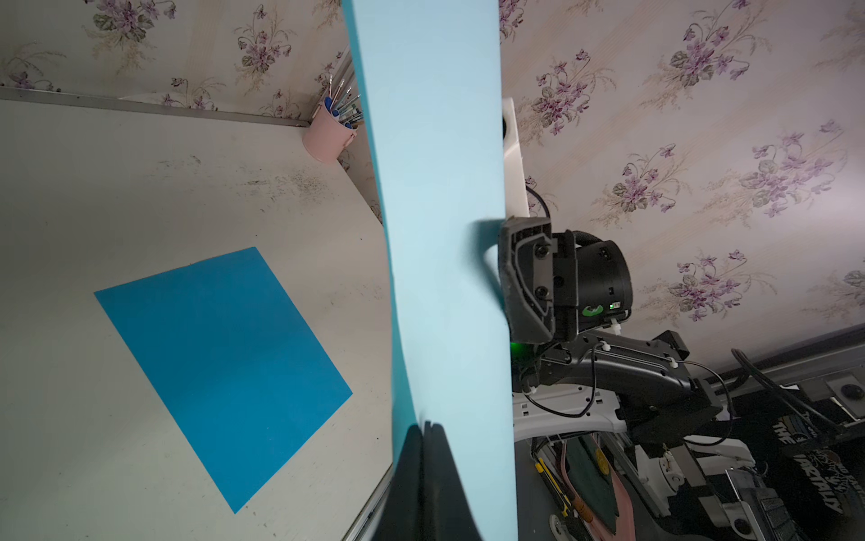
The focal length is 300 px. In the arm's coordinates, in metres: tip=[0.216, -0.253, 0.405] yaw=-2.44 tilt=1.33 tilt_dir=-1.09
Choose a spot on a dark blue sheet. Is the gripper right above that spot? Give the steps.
Dark blue sheet: at (225, 366)
Where the gripper would land: (165, 540)
Offset right in the image ≈ -0.019 m (measured parallel to the ground, though from here the point appears right of the landing spot)
Offset up in the image ≈ 0.173 m
Image right, in the arm's axes = (cos(yaw), sin(yaw)) = (cos(-2.44), sin(-2.44)) = (-0.764, -0.645)
Image up, in the arm's axes = (-sin(yaw), cos(yaw)) = (0.645, -0.764)
Move = offset right * image right + offset up * image up = -0.019 * (-0.764, -0.645) + 0.173 * (0.645, -0.764) = (0.126, -0.120) m
Target = tip + move = (0.216, -0.253) + (0.126, -0.120) = (0.342, -0.373) m
Length of the move = sqrt(0.126^2 + (-0.120)^2) = 0.174 m
Lined up (within 0.02 m)? 0.174 >= 0.02, so no
